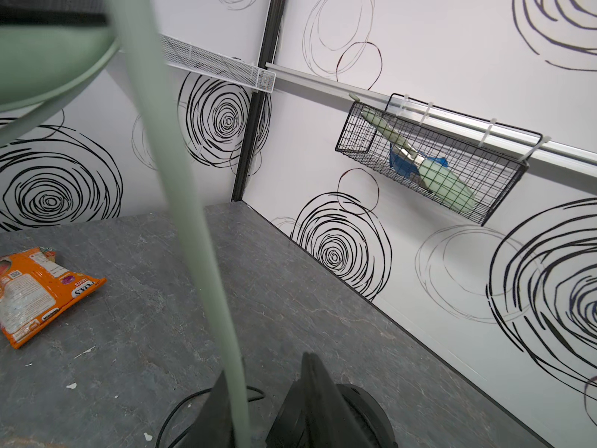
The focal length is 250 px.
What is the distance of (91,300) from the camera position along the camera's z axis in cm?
38.9

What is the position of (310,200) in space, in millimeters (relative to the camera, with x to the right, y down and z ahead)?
(34, -68, 787)

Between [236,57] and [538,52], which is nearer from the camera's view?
[538,52]

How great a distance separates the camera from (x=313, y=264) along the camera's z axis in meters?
0.715

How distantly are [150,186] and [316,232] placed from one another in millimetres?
508

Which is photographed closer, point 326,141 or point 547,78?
point 547,78

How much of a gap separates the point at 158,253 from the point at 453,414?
0.640 meters

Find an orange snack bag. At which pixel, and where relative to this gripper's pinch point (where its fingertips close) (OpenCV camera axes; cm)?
(27,290), offset (-38.2, 4.1, 22.9)

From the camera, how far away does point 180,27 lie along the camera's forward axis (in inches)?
22.34

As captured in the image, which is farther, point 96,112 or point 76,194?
point 76,194

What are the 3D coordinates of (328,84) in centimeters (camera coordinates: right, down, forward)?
(7.2, -33.2, 64.6)

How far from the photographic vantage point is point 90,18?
11.6 cm

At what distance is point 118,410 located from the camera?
11.42 inches

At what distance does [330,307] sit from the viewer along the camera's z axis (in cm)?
59.0

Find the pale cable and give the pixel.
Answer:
(194,232)

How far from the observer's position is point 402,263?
0.647 meters

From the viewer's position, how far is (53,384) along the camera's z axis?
0.931 feet

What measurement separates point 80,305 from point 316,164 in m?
0.633

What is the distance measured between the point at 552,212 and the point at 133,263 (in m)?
0.781
